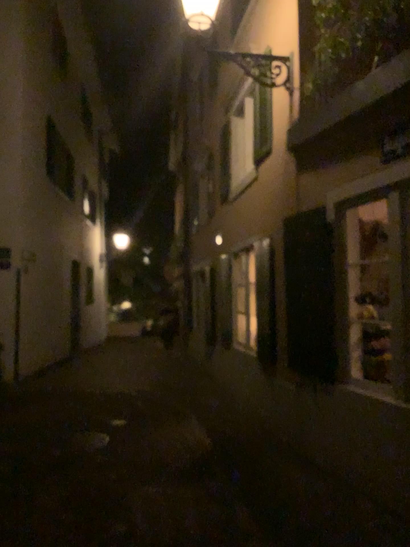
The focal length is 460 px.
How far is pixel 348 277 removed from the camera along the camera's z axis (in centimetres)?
396

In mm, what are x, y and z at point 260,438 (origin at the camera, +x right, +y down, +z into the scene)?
(602, 1819, 4957)

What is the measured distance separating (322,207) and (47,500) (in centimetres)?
335

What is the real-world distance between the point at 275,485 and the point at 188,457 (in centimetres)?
109

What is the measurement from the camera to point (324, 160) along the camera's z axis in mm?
4086

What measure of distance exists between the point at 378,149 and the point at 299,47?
177 cm

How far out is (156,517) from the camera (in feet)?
11.0

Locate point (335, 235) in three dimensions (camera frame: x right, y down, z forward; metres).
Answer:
(1.12, -0.28, 3.96)

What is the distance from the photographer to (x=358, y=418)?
3.57m

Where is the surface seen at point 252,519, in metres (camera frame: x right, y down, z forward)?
(0.34, 1.78, 3.29)

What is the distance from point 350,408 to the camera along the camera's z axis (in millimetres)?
3676

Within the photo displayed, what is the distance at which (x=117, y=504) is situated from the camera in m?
3.57

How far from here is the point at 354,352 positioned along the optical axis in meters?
3.93

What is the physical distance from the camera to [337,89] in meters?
3.81

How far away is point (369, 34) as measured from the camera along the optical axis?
321cm

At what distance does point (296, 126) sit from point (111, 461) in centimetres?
370
